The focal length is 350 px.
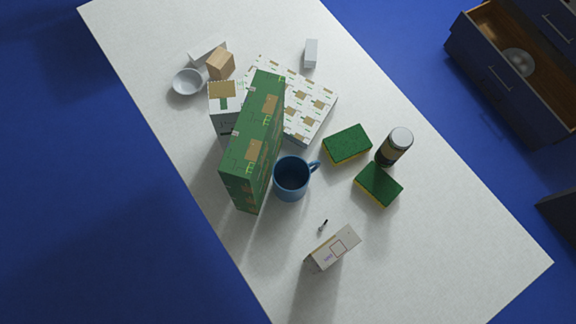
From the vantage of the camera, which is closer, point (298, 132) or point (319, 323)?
point (319, 323)

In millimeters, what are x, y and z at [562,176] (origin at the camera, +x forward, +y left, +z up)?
(1792, -1388, -73)

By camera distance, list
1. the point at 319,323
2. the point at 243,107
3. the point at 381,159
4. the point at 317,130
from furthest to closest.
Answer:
1. the point at 317,130
2. the point at 381,159
3. the point at 319,323
4. the point at 243,107

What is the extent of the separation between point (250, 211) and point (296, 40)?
1.661 feet

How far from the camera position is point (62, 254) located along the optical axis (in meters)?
1.590

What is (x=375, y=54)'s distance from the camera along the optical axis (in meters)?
2.007

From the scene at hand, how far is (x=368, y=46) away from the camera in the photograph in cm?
202.3

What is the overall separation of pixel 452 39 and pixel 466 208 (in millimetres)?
1427

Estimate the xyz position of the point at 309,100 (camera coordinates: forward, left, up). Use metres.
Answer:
(0.889, -0.054, 0.154)

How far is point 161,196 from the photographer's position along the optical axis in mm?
1693

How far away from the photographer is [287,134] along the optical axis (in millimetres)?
867

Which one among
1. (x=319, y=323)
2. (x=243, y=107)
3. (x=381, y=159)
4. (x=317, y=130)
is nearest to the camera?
(x=243, y=107)

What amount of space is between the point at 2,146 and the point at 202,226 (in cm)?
108.6

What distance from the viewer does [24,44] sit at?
77.00 inches

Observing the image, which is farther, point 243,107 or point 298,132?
point 298,132

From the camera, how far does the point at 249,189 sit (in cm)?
60.5

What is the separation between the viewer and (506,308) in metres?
1.570

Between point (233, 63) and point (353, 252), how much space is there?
1.840ft

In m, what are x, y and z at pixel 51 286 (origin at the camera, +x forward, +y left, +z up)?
(1.543, 1.030, -0.542)

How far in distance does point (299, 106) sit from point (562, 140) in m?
1.636

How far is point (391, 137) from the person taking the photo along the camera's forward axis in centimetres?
75.4

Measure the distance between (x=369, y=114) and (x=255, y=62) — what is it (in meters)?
0.325
